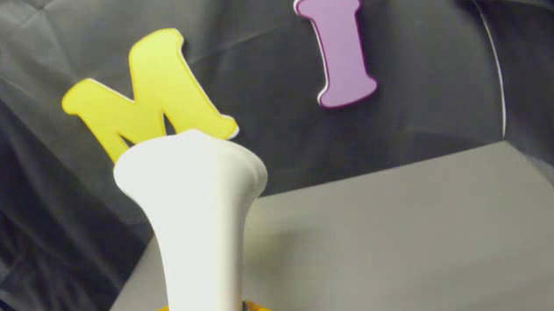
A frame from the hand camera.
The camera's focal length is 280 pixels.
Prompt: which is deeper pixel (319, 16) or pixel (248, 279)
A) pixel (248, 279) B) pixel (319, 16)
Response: B)

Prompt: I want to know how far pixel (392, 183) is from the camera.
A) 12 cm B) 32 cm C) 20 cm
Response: B)

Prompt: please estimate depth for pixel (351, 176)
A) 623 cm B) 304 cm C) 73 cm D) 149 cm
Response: C)

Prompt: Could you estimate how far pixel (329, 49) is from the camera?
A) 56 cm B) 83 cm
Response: A)

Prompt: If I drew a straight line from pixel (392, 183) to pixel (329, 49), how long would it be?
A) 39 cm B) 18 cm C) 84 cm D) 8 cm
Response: A)

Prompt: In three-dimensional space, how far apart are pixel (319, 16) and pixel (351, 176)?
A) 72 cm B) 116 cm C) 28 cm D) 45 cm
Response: D)

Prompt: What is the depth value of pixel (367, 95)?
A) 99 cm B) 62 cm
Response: B)

